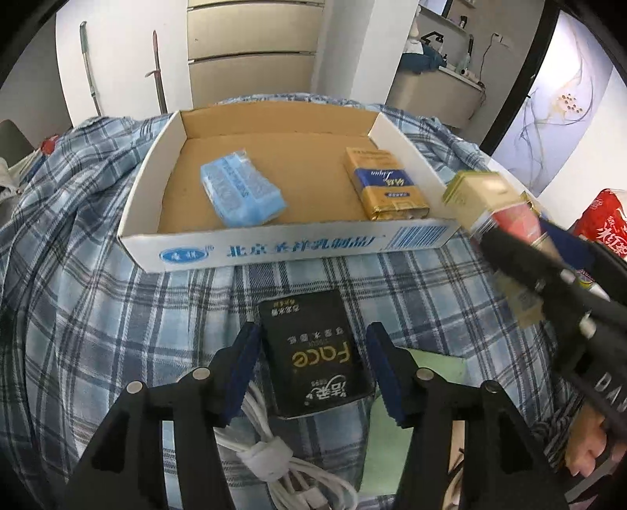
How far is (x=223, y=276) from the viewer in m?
0.148

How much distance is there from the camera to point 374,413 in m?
0.114

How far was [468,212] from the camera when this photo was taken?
0.331 feet

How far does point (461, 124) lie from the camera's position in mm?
1327

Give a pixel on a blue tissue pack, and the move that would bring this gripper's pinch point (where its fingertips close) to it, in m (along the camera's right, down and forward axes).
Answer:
(241,192), offset (-0.047, -0.082, 0.018)

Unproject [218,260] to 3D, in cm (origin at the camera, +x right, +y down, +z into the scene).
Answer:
(-5.8, -0.3, 14.0)

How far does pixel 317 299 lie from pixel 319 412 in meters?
0.064

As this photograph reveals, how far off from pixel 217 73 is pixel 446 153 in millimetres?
925

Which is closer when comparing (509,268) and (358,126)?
(509,268)

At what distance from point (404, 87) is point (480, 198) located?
144.0 cm

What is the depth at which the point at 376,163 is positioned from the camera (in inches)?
8.31

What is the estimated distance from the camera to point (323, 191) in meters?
0.202

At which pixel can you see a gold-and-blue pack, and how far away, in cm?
[385,184], 19.6 cm

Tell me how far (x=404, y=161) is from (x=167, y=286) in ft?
0.791

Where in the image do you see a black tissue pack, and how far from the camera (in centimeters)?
[313, 352], 11.1 centimeters

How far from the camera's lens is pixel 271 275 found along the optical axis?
156mm

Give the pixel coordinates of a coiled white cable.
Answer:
[282, 470]

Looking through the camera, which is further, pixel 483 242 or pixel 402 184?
pixel 402 184

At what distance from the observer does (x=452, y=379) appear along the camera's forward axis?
0.433 ft

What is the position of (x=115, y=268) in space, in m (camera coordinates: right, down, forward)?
(-0.147, 0.003, 0.134)

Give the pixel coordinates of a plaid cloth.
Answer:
[97, 274]

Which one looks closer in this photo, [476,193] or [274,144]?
[476,193]
